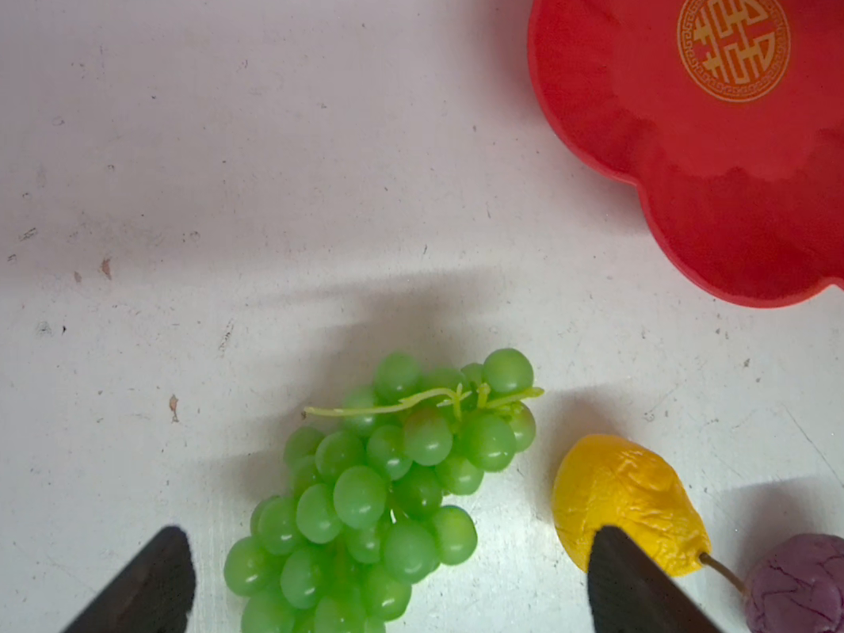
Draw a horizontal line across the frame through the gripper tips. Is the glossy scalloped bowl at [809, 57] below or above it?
above

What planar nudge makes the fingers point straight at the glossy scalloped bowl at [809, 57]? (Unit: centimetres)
right by 21.4 centimetres, then up by 5.3 centimetres

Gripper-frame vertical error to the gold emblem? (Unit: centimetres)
up by 6.3 centimetres

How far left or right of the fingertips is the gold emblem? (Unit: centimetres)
right by 17.2 centimetres

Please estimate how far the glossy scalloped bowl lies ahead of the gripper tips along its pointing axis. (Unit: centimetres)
21.6 centimetres

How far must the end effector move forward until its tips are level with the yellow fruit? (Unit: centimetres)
8.5 centimetres

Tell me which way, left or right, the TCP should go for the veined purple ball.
right

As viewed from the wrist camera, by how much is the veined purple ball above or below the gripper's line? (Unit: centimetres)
down by 12.4 centimetres

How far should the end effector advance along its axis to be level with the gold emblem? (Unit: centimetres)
21.7 centimetres

